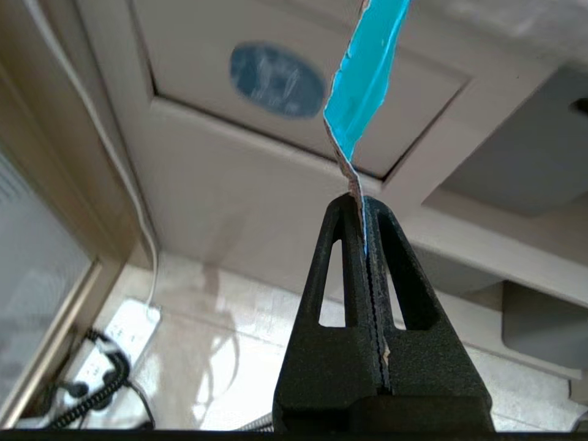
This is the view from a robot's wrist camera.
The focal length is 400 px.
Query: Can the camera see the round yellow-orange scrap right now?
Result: no
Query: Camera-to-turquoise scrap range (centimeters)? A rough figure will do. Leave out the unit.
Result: 11
